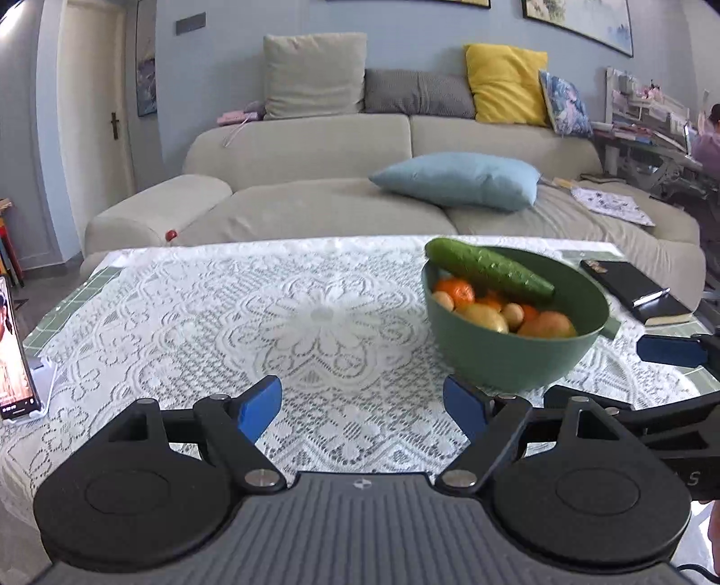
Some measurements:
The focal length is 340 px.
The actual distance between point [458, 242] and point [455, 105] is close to 1223 millimeters.
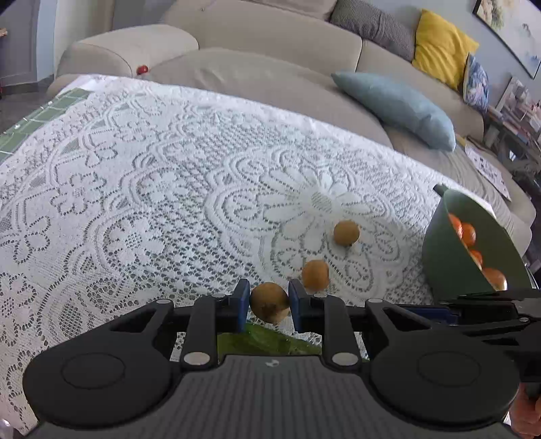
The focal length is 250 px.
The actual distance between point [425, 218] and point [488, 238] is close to 117 millimeters.
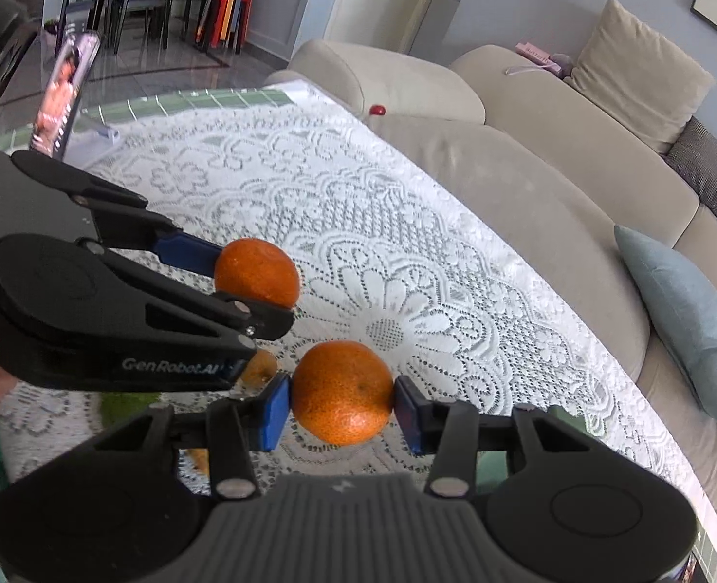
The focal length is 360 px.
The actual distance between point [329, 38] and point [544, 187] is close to 2097 millimeters.
